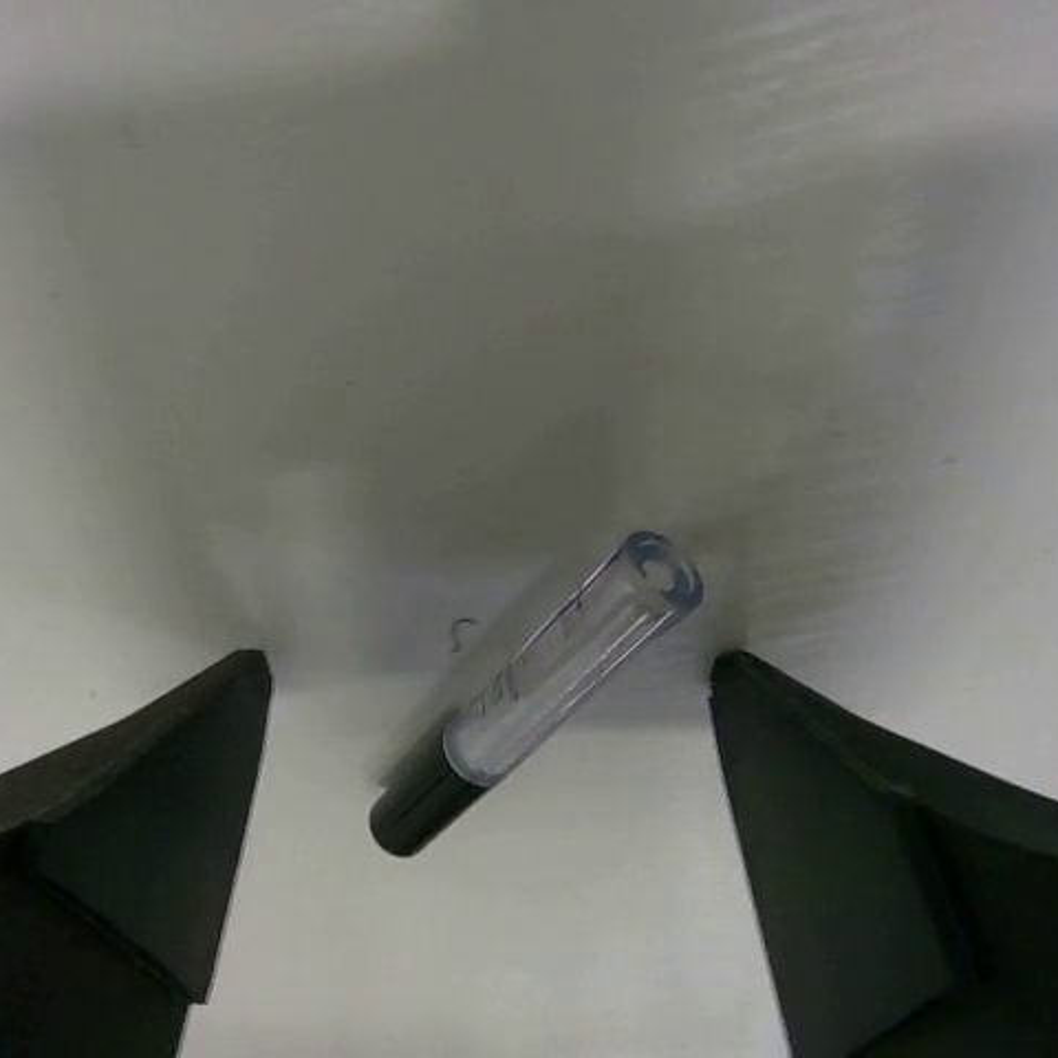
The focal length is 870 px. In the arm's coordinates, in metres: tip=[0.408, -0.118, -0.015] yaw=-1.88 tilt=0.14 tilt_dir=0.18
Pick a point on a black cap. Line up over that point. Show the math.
Black cap: at (424, 799)
Where the gripper would land: (487, 659)
Offset right in the picture: about -0.011 m
Offset up in the picture: about -0.033 m
Picture right, in the arm's axes = (cos(yaw), sin(yaw)) = (cos(-1.88), sin(-1.88)) = (-0.304, -0.953)
Picture up, in the arm's axes = (-sin(yaw), cos(yaw)) = (0.953, -0.304)
Move = offset right * picture right + offset up * picture up = -0.011 * (-0.304, -0.953) + (-0.033) * (0.953, -0.304) = (-0.028, 0.021) m
New position = tip + move = (0.408, -0.118) + (-0.028, 0.021) = (0.380, -0.097) m
Length of the move = sqrt((-0.028)^2 + 0.021^2) = 0.035 m
Lined up before moving (within 0.02 m)? 0.035 >= 0.02, so no
